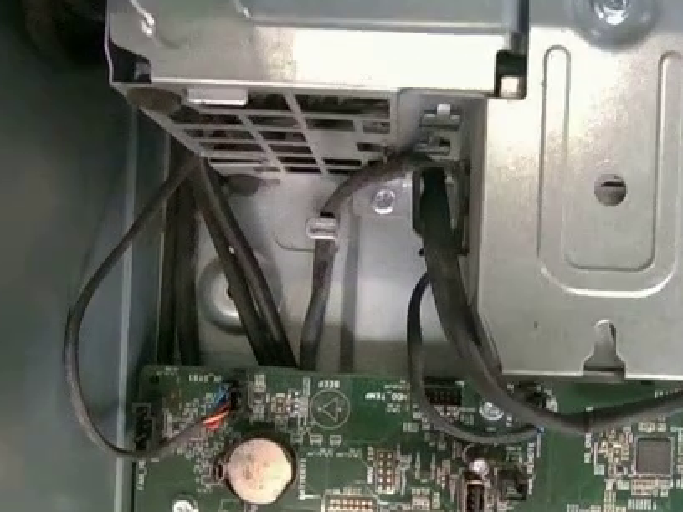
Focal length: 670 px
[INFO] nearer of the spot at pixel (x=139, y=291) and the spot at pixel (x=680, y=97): the spot at pixel (x=680, y=97)
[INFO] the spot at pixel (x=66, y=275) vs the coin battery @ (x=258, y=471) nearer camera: the spot at pixel (x=66, y=275)
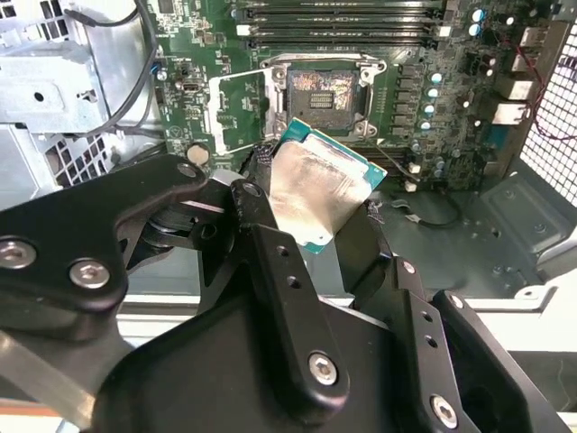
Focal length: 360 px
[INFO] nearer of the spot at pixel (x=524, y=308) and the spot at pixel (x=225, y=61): the spot at pixel (x=524, y=308)
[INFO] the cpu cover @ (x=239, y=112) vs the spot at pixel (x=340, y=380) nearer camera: the spot at pixel (x=340, y=380)
